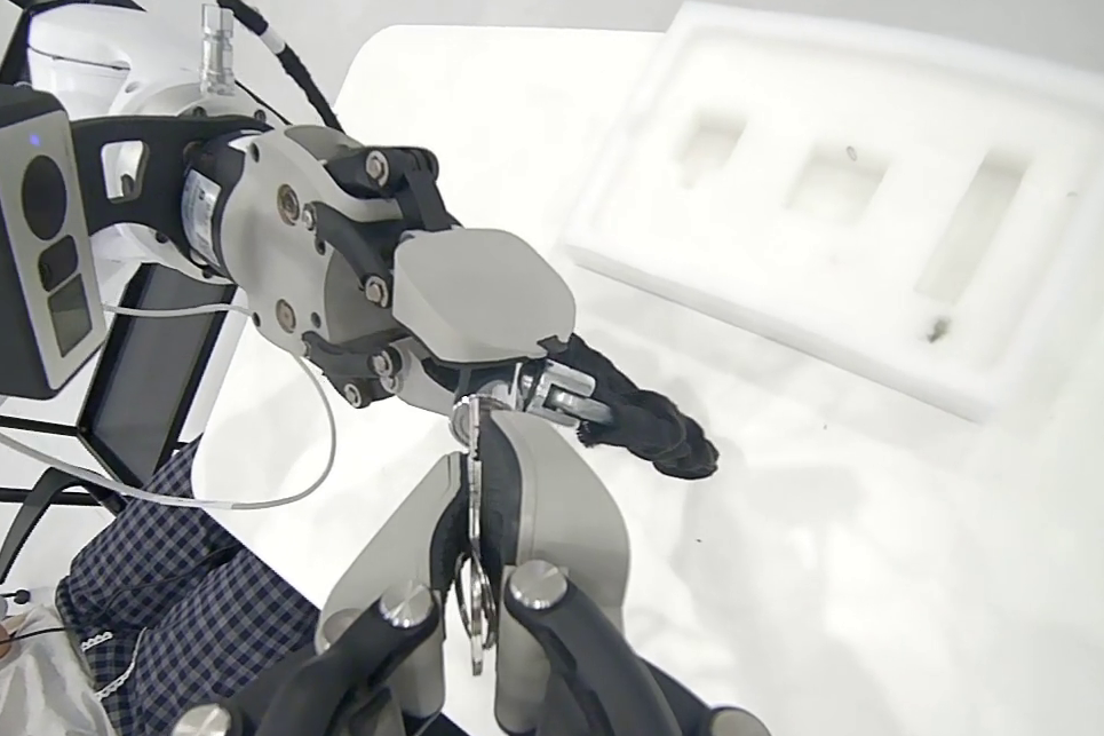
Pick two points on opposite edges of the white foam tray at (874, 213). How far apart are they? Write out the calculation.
Real size: about 21.4 cm
Opposite edges: (796, 349), (907, 34)
Apparent size = sqrt((907 - 796)^2 + (349 - 34)^2) = 334 px
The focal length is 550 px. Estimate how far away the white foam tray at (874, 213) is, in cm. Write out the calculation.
Depth = focal length * real size / apparent size = 550 * 21.4 / 334 = 35.2 cm
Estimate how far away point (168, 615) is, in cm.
74.5
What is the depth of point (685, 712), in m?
0.077
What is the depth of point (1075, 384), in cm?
29.7
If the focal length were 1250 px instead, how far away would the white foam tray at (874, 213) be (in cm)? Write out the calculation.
Depth = focal length * real size / apparent size = 1250 * 21.4 / 334 = 80.1 cm
